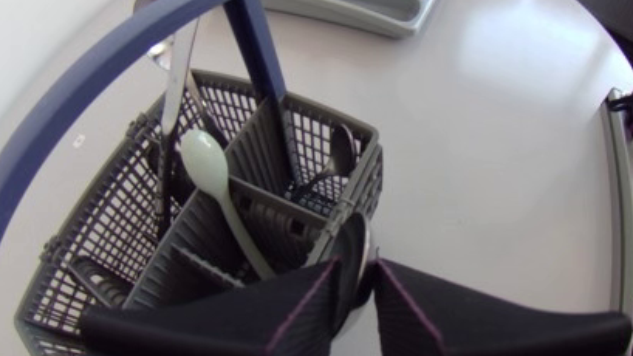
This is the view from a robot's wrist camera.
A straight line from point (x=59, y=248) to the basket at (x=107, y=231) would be 3.7 cm long.
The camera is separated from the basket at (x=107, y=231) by 19.9 cm.
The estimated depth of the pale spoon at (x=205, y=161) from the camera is 17.5 cm.
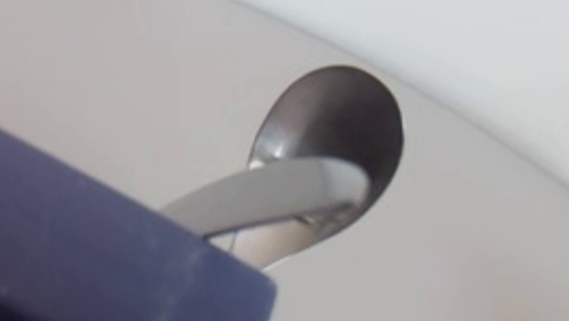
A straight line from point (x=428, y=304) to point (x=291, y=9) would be 37.0 cm long.
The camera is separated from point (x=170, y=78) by 41.4 cm.
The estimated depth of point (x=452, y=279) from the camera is 34.4 cm.
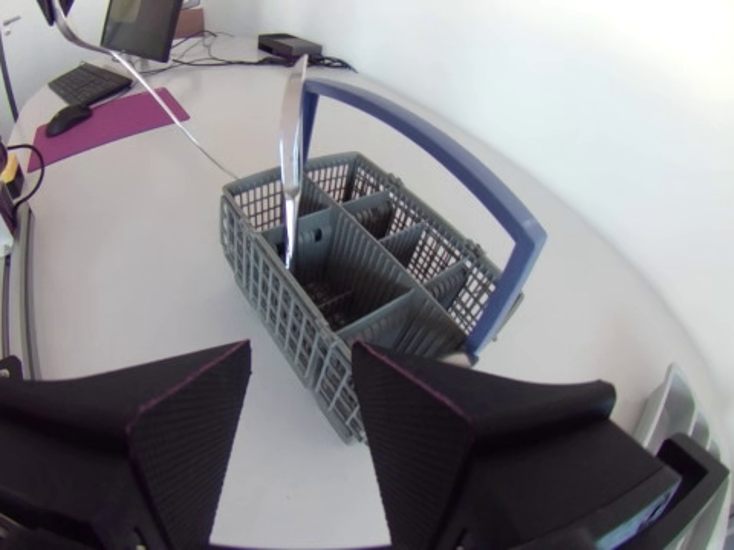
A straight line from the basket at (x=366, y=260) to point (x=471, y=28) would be 69.9 cm long.
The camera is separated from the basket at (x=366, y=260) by 27.4 cm.
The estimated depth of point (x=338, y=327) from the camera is 31.3 cm.
